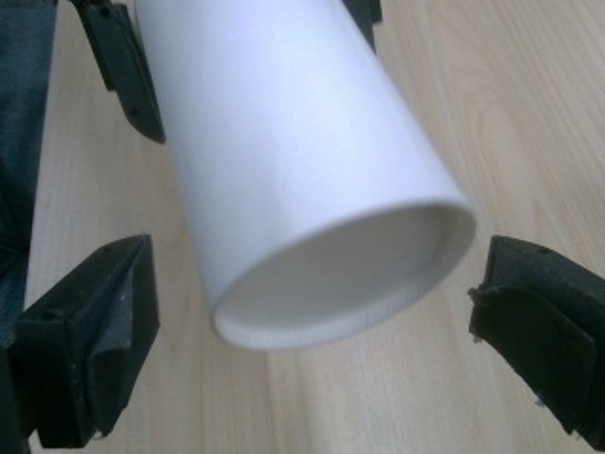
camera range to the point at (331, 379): 17.8 centimetres
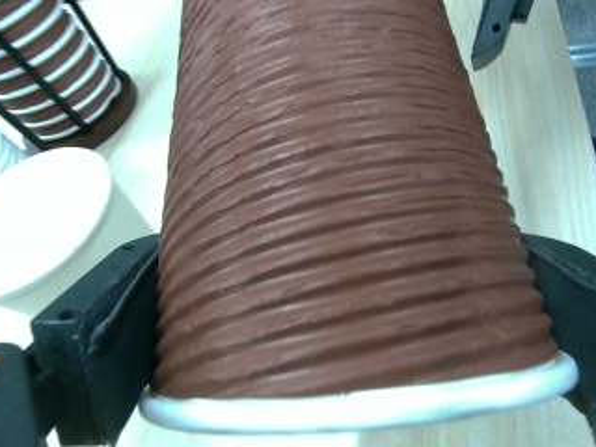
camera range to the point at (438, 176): 6.0 centimetres
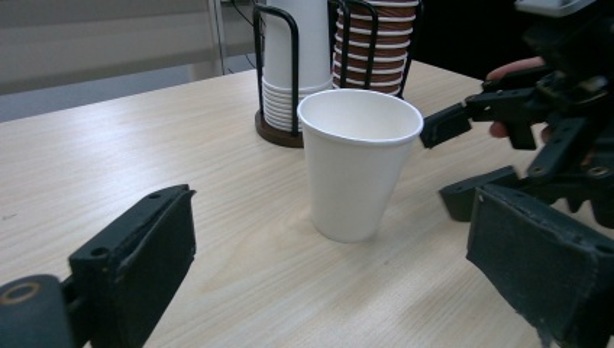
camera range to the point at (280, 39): 28.6 centimetres
